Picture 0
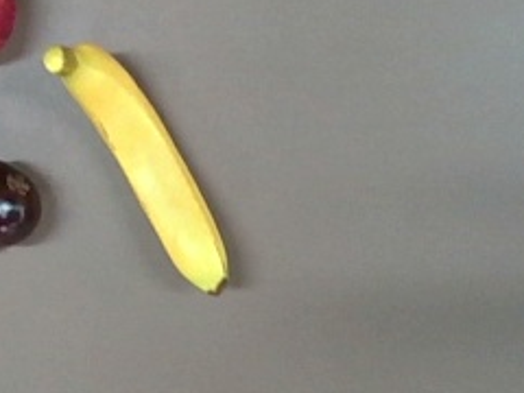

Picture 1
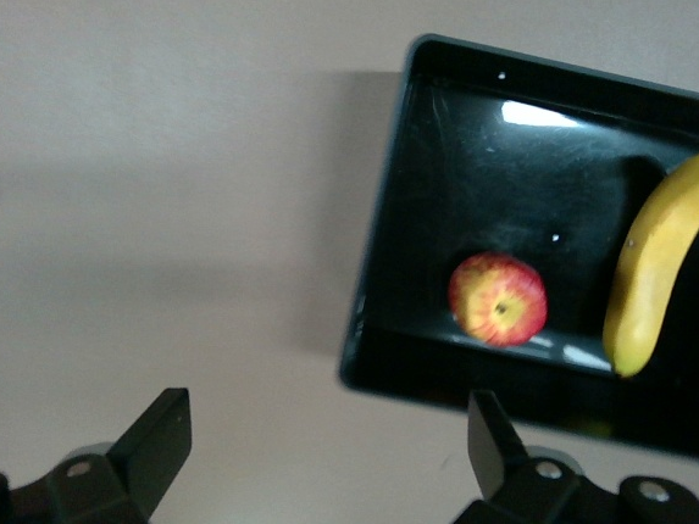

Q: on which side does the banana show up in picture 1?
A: right
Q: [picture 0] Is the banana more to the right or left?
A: left
